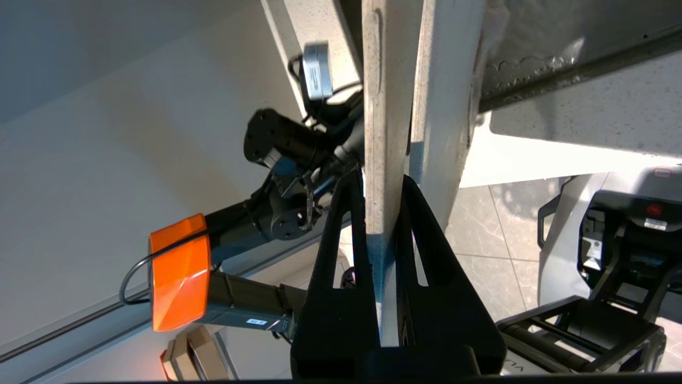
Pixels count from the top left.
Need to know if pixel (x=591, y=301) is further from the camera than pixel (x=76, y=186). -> yep
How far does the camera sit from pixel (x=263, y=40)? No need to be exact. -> 28 inches
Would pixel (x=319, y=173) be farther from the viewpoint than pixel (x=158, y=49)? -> nope
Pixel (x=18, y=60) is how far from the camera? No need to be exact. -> 20 inches
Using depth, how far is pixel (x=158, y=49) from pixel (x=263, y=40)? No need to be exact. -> 8 inches
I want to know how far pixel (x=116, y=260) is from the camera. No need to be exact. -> 23 inches
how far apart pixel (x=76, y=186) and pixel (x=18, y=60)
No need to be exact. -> 8 inches
